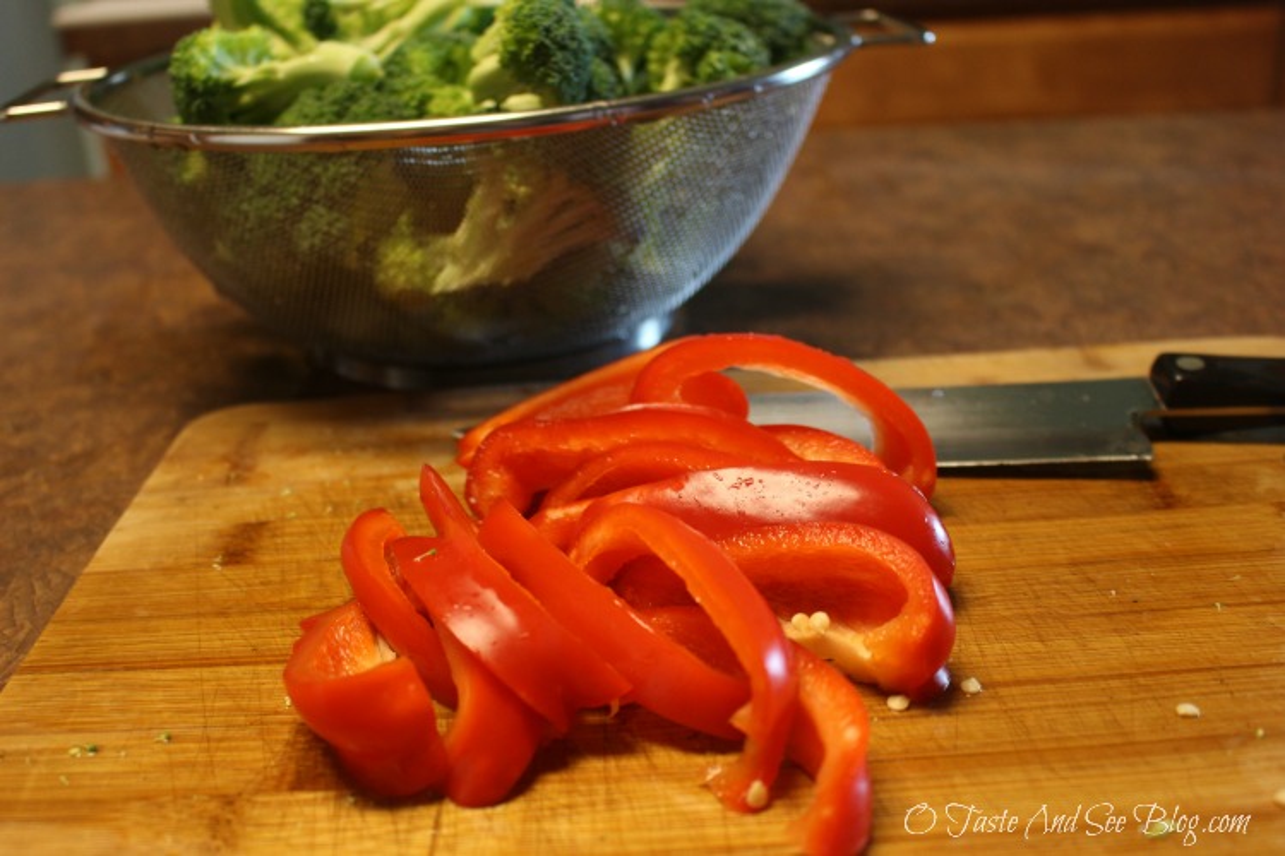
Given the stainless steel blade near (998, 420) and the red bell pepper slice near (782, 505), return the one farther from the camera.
The stainless steel blade.

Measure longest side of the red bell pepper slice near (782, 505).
0.092 m.

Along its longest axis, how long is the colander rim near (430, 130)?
0.207 m.

